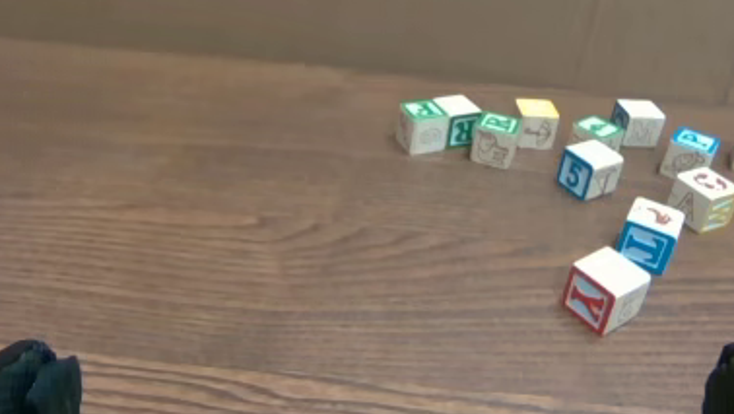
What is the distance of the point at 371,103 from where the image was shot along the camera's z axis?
0.554 metres

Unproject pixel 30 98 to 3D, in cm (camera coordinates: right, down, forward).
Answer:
(-28.2, -9.1, 52.1)

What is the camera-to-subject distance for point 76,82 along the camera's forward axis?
55.1cm

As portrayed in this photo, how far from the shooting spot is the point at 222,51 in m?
0.646

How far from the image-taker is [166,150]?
0.465m

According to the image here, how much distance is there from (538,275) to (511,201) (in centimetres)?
7.7

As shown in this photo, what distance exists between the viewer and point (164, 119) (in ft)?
1.656

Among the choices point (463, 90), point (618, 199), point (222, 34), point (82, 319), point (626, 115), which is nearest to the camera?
point (82, 319)

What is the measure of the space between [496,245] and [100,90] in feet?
1.195

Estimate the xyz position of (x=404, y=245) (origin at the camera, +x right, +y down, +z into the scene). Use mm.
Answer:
(24, 23, 394)

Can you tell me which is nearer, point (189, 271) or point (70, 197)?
point (189, 271)

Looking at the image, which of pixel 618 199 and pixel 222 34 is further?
pixel 222 34

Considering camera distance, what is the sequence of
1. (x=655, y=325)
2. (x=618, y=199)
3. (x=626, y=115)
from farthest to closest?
(x=626, y=115) > (x=618, y=199) > (x=655, y=325)

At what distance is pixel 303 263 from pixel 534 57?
13.87 inches

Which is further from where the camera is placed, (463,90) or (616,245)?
(463,90)

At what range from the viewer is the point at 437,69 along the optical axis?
2.043ft

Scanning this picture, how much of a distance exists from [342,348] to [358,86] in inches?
12.53

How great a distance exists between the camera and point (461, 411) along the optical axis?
0.299 metres

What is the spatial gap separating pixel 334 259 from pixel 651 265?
0.192 metres

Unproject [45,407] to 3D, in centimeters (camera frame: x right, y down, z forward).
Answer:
(-4.7, 2.9, 9.5)

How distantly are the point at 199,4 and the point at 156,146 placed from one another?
0.716ft

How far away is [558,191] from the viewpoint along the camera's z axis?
45.6cm

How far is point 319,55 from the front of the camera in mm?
632
